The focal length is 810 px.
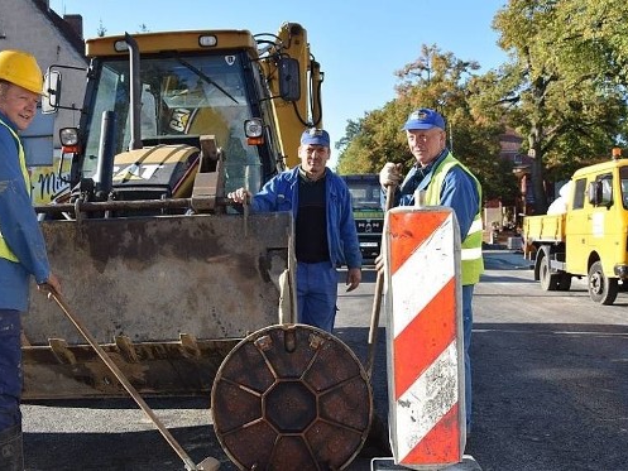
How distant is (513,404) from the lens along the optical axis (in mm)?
5820

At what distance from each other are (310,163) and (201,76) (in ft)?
6.81

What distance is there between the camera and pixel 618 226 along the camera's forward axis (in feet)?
37.6

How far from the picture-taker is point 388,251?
3164 millimetres

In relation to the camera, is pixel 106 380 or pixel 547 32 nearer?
pixel 106 380

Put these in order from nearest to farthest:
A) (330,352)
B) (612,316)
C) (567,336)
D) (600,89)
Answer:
(330,352) < (567,336) < (612,316) < (600,89)

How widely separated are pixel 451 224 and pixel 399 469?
975 mm

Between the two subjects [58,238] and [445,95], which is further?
[445,95]

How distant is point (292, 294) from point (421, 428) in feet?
4.47

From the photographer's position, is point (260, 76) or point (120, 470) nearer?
point (120, 470)

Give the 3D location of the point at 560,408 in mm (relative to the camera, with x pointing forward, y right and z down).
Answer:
(5704, 1731, 1217)

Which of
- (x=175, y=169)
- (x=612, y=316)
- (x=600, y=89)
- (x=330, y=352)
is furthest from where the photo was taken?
(x=600, y=89)

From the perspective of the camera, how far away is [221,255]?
451cm

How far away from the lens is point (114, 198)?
204 inches

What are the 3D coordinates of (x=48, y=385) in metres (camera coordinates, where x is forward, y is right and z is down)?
(4.61, -1.52, 0.86)

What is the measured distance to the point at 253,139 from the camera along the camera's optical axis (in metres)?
6.56

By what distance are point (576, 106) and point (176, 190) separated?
107ft

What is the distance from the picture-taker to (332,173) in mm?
5366

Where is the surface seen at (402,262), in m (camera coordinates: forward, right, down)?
(3.13, 0.34, 0.10)

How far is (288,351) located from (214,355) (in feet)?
2.36

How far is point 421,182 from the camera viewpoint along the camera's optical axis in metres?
4.86

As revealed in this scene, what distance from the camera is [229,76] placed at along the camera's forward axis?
688 cm

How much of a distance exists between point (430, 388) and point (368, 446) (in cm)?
167
